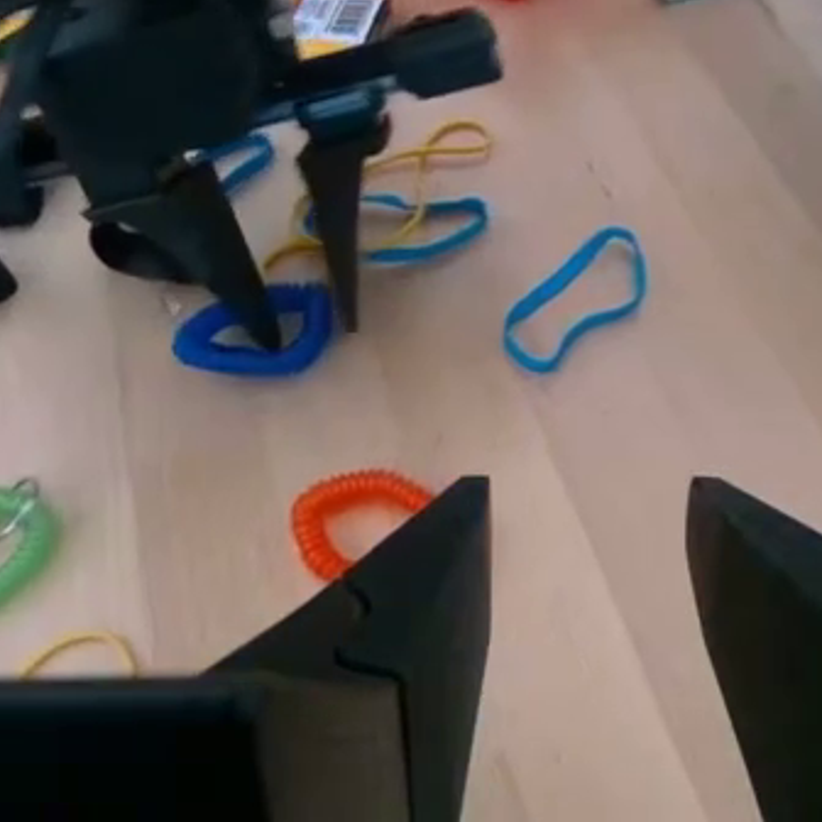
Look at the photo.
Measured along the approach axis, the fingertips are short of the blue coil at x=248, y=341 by 19 centimetres.
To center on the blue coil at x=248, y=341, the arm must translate left.
